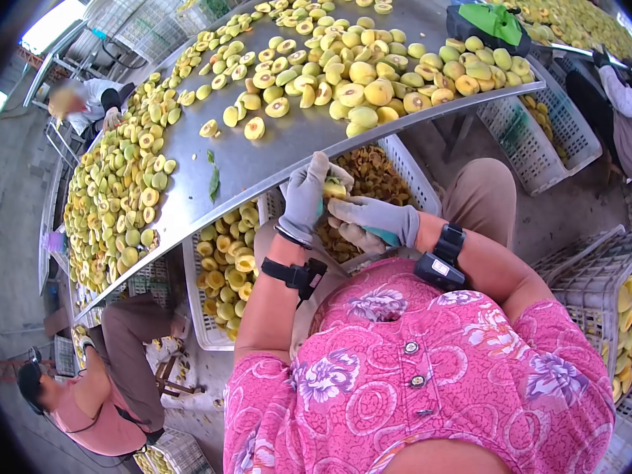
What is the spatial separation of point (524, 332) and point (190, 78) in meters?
1.243

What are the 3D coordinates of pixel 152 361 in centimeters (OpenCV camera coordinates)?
(-102.6, 75.0, 110.2)

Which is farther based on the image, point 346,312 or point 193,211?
point 193,211

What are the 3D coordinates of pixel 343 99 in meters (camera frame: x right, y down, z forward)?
(0.055, -0.301, 0.468)

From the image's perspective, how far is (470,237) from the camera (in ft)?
0.966

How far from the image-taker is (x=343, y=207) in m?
0.348

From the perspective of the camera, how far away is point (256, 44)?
2.210 ft

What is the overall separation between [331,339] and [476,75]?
63.6cm

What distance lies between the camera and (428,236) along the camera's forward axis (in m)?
0.319

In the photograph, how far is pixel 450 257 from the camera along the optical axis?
300 millimetres

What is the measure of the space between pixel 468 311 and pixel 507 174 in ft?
0.963

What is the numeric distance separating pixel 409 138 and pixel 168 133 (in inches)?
37.35

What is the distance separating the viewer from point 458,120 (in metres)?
0.559

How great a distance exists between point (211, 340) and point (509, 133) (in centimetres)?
138.7

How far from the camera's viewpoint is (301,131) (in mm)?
555

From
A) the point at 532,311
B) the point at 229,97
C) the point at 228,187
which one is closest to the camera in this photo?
the point at 532,311

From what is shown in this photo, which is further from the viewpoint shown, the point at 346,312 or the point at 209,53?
the point at 209,53

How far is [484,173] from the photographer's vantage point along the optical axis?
0.352m

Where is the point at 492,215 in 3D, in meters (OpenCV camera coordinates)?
(0.302, -0.040, 0.337)

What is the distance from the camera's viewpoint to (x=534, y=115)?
1.861 feet

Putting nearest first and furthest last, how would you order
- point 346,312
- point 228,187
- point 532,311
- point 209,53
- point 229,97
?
point 532,311 < point 346,312 < point 228,187 < point 229,97 < point 209,53

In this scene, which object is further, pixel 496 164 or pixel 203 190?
pixel 203 190

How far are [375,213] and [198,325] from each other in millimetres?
710
